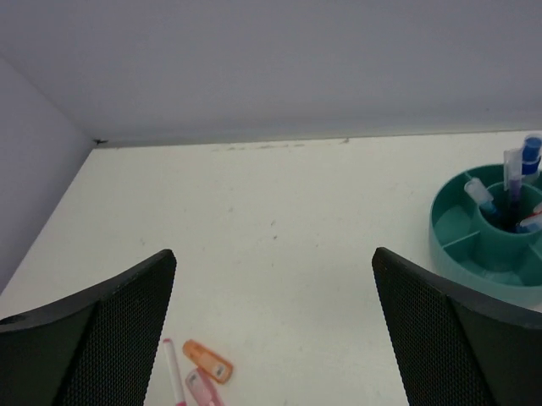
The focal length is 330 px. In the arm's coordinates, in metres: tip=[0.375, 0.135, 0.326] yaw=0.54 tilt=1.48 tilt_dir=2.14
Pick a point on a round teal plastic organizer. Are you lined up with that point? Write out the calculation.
Round teal plastic organizer: at (495, 261)
Going straight down, the gripper lands at: (364, 363)
Gap right in the picture ≈ 0.162 m
Gap up in the picture ≈ 0.086 m
Picture right, in the arm's axes = (cos(yaw), sin(yaw)) = (cos(0.54), sin(0.54)) = (0.858, 0.514)
Picture up, in the arm's axes = (-sin(yaw), cos(yaw)) = (-0.514, 0.858)
Move = gap right × picture right + gap up × picture up = 0.162 × (0.858, 0.514) + 0.086 × (-0.514, 0.858) = (0.095, 0.157) m
Goal = tip + move = (0.375, 0.135) + (0.095, 0.157) = (0.470, 0.292) m
Length of the move = √(0.095² + 0.157²) = 0.184 m
Lined up (within 0.02 m)? 0.184 ≥ 0.02, so no
